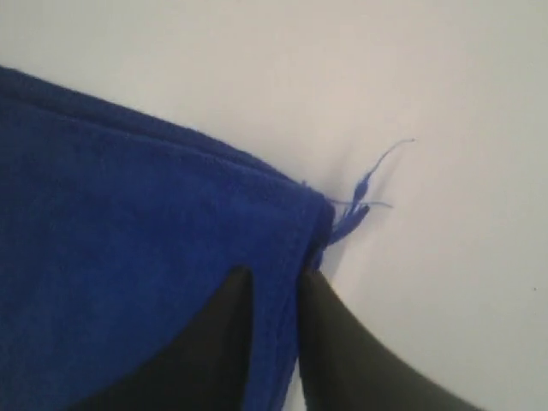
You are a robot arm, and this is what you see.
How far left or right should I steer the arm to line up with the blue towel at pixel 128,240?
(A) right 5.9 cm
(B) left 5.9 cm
(B) left 5.9 cm
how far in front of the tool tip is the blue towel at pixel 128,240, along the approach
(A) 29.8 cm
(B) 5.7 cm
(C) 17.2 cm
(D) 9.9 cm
(B) 5.7 cm
